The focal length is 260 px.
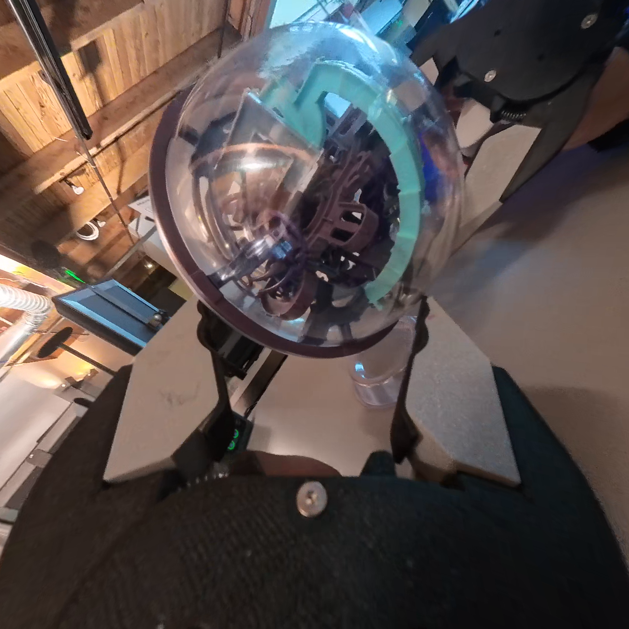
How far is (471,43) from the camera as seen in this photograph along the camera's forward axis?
0.528 feet

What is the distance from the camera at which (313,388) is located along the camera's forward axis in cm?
36.4

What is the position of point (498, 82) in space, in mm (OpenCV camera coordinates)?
(108, -136, 155)

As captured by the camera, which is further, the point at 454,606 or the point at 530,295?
the point at 530,295

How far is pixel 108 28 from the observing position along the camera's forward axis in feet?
8.181

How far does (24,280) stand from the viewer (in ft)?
12.389

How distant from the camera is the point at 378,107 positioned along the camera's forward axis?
0.338 feet

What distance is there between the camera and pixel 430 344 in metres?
0.093

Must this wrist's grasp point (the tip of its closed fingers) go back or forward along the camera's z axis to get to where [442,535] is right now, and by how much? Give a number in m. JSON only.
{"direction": "back", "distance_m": 0.107}

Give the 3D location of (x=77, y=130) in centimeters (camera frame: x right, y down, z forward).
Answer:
(-248.7, -193.0, 276.9)

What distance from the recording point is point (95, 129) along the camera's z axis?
11.024ft

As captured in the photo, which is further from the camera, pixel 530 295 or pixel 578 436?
pixel 530 295

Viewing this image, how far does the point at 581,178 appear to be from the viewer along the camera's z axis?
238 millimetres

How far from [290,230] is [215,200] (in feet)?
0.101

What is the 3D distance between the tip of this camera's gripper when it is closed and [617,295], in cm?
18.2

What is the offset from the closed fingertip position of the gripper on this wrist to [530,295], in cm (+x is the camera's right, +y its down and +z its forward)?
(16.6, 0.0, 5.0)

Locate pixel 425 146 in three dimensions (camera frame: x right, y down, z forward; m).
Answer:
(0.047, -0.071, 0.111)

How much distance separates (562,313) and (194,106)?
0.239 metres

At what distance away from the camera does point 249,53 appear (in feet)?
0.347

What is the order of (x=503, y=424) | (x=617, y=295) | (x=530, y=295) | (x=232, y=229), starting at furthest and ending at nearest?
(x=530, y=295) → (x=617, y=295) → (x=232, y=229) → (x=503, y=424)

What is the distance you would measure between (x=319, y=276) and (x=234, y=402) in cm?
55.1

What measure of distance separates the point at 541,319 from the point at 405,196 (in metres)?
0.150

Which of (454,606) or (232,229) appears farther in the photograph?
(232,229)

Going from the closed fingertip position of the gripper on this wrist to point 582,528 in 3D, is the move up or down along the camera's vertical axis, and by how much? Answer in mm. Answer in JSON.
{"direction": "down", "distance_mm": 55}

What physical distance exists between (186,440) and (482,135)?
233 millimetres

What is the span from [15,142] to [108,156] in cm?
145.5

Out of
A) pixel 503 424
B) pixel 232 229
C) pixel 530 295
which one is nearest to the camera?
pixel 503 424
